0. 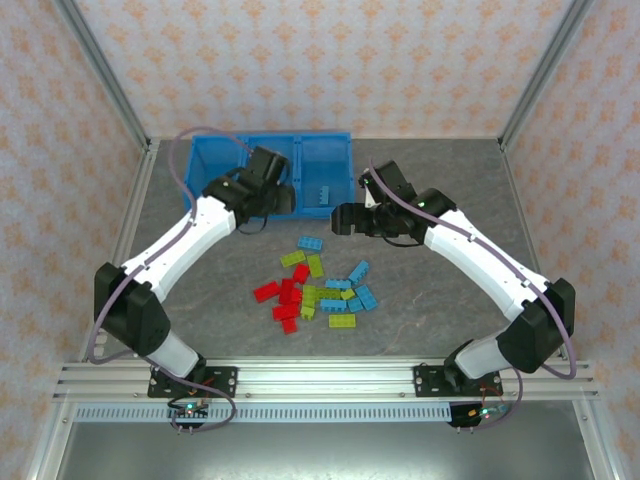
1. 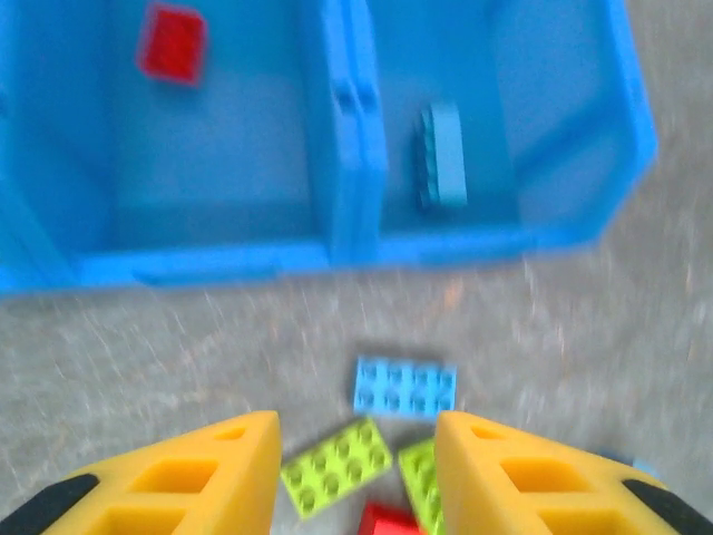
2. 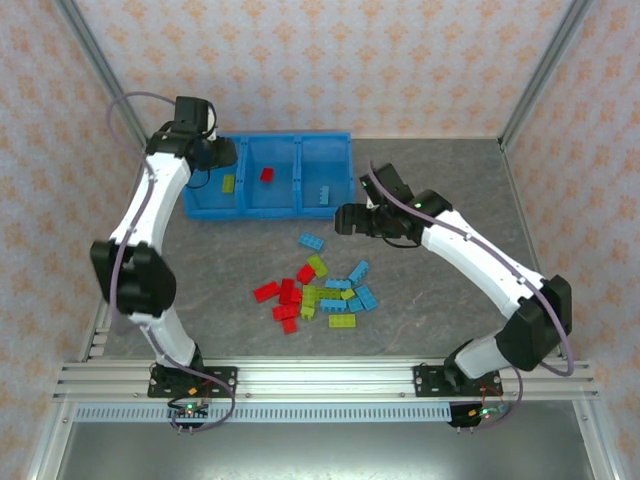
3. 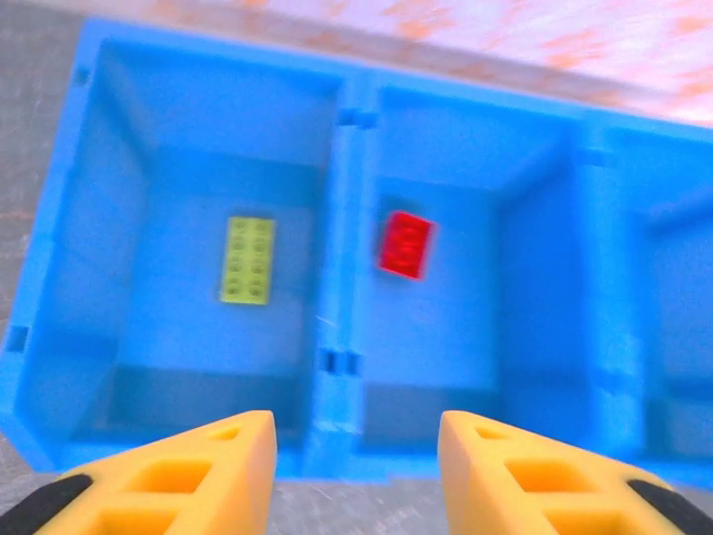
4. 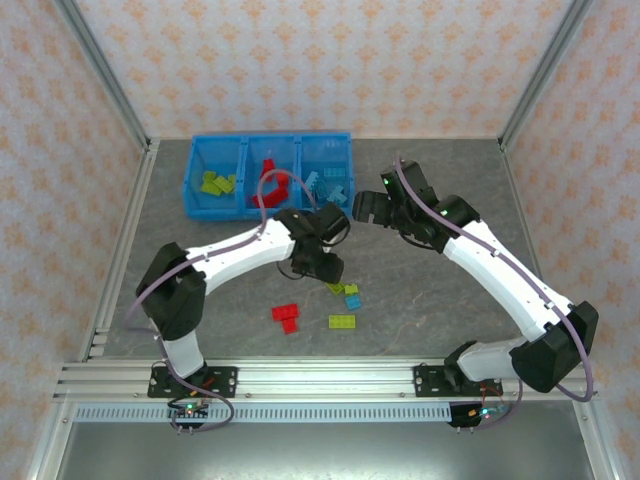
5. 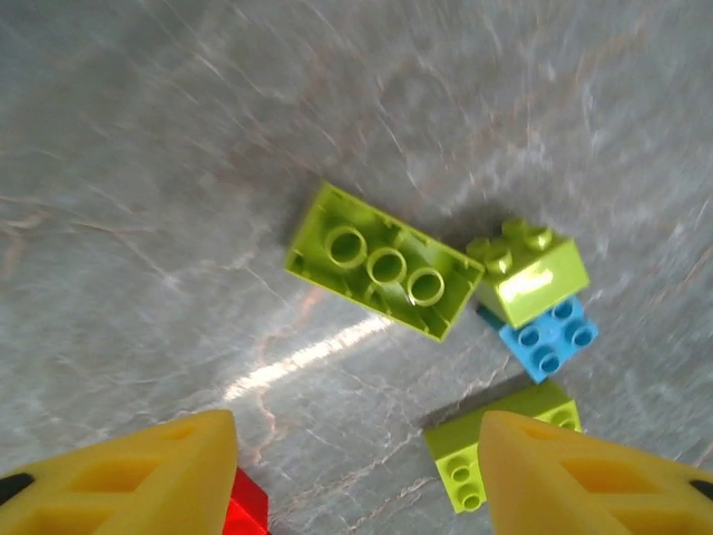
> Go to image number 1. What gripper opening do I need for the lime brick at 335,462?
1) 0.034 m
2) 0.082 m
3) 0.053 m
1)
